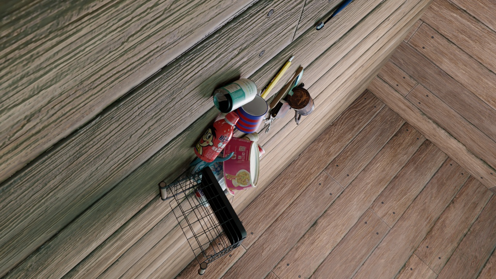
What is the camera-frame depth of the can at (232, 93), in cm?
77.4
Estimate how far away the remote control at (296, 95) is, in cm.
134.5
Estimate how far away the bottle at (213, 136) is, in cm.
88.0
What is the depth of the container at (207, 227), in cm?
93.1
